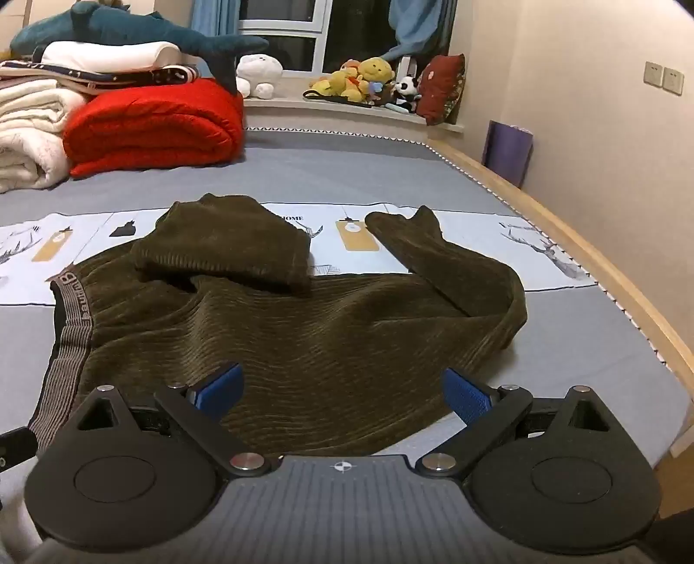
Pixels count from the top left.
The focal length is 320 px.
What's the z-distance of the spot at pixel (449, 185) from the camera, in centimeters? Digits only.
96.2
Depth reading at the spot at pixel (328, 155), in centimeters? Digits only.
104.2
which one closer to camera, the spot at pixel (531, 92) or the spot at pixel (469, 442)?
spot at pixel (469, 442)
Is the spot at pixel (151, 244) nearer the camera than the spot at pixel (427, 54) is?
yes
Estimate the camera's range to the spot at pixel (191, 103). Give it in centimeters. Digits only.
72.8
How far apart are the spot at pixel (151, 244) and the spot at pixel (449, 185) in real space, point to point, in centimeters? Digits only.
87.4
